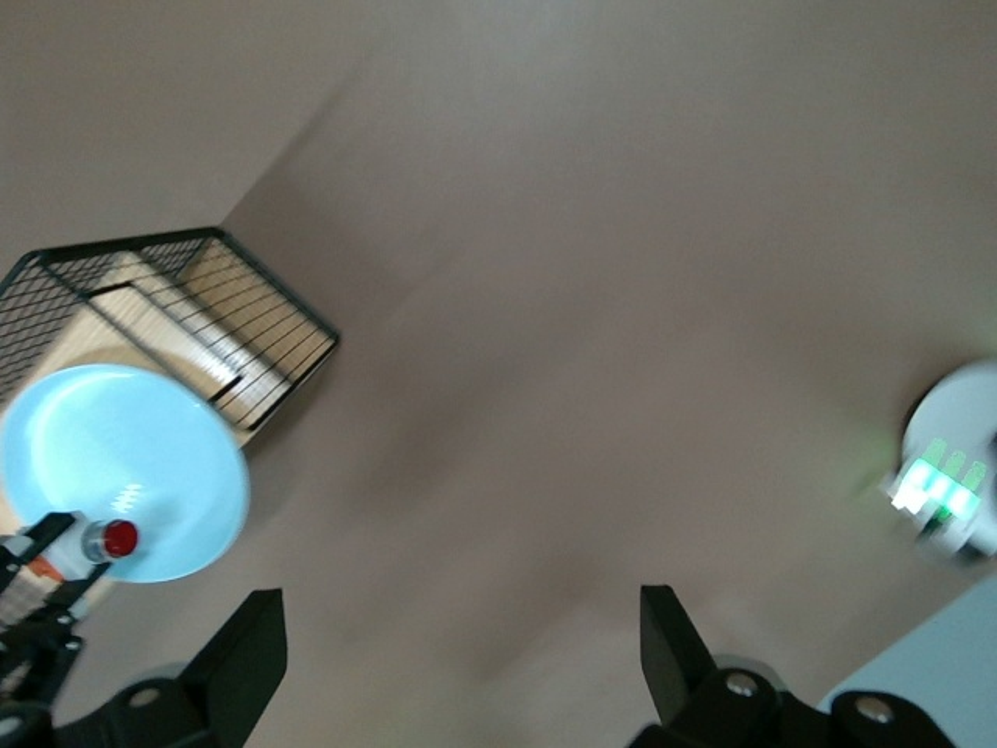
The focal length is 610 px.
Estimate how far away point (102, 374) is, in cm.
44.2
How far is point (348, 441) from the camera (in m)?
0.650
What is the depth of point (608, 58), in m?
0.532
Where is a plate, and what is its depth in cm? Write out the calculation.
Position in the image: (134, 460)
Endpoints: (14, 402), (237, 535)
Span in the image = √((237 − 14)² + (535 − 402)²) = 260 px
Physical span ≈ 18.8 cm
Depth = focal length × physical span ÷ span in the image = 610 × 18.8 ÷ 260 = 44.1 cm
